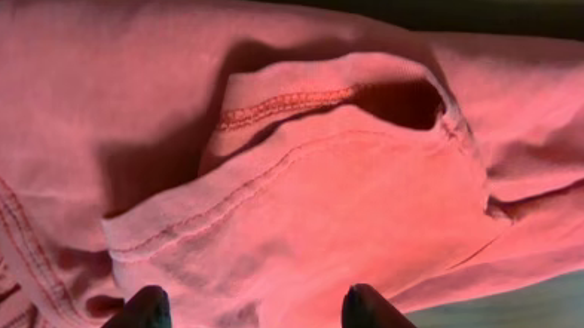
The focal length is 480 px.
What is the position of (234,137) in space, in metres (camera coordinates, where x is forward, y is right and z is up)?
(0.144, -0.018, 0.008)

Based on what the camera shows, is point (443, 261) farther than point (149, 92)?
Yes

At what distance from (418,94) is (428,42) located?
0.061 ft

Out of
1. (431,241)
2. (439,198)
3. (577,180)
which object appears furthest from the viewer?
(577,180)

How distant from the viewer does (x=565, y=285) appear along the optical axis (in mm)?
352

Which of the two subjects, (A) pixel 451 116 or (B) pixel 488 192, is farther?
(B) pixel 488 192

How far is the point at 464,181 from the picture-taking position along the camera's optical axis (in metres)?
0.19

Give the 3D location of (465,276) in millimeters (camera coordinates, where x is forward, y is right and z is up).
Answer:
(260, 90, -58)

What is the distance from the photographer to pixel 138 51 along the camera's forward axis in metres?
0.13

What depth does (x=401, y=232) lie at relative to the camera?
20.3 cm

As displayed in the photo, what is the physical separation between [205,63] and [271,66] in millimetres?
20

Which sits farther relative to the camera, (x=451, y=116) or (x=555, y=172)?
(x=555, y=172)

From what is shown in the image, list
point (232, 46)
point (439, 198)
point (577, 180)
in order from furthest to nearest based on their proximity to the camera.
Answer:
1. point (577, 180)
2. point (439, 198)
3. point (232, 46)

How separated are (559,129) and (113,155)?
0.18 m

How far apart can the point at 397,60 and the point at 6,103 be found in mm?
116

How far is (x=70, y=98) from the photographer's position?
13.7 centimetres

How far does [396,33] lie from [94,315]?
146 millimetres

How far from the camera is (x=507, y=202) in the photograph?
227 mm

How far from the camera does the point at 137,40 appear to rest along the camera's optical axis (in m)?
0.13

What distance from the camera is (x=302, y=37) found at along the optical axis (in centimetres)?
14.5

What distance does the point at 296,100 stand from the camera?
148mm

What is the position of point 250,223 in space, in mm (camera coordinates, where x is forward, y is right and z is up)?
(161, -14, -20)

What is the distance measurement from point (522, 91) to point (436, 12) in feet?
0.16
